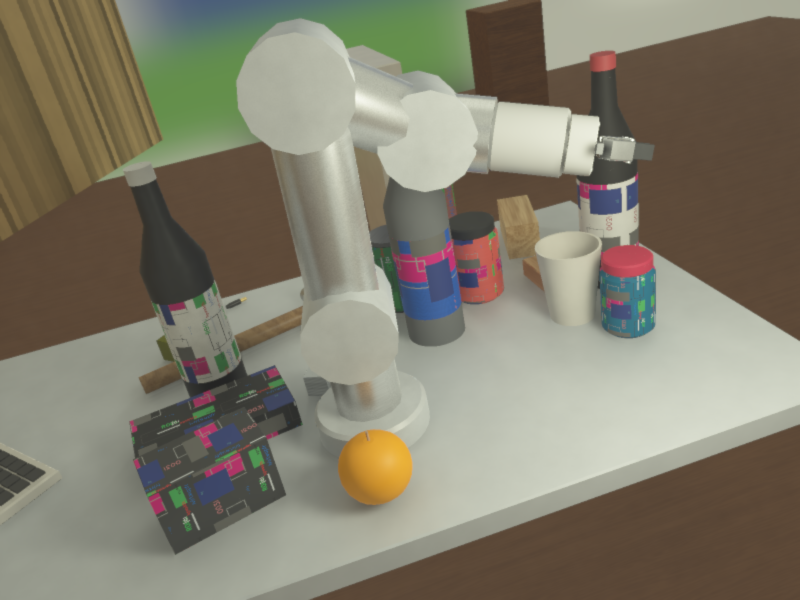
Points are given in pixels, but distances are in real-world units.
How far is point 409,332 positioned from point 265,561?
36.5cm

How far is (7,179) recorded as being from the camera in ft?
13.976

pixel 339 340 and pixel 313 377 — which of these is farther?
pixel 313 377

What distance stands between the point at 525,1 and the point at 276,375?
10.668 feet

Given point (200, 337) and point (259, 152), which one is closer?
point (200, 337)

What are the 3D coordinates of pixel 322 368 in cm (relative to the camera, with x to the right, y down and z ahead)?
(-7.5, 6.6, 66.3)

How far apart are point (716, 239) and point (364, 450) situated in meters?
2.357

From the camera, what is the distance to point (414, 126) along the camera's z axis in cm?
62.5

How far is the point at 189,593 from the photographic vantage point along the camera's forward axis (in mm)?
605

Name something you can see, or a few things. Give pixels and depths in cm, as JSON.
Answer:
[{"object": "cup", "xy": [570, 275], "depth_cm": 82.2}, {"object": "block", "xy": [518, 226], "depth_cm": 103.3}]

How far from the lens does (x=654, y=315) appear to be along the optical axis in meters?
0.815

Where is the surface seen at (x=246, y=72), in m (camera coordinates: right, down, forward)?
(-0.119, -0.176, 0.531)

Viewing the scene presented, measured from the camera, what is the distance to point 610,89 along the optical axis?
82.4 centimetres

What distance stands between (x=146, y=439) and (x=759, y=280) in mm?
2157

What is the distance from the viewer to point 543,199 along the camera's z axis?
3.250 m

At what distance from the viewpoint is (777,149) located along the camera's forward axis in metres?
3.276

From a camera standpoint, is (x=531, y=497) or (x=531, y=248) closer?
(x=531, y=497)

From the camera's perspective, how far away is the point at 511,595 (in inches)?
56.16
